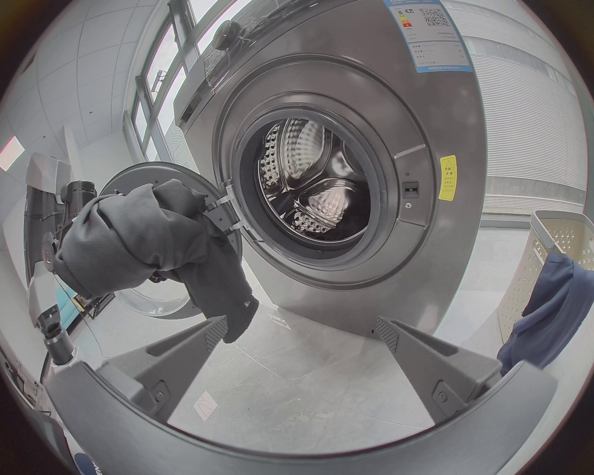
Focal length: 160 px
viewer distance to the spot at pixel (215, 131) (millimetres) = 280
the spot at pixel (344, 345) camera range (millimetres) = 402
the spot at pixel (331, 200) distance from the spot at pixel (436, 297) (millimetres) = 453
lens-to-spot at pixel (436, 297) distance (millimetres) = 221
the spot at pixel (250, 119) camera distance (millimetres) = 235
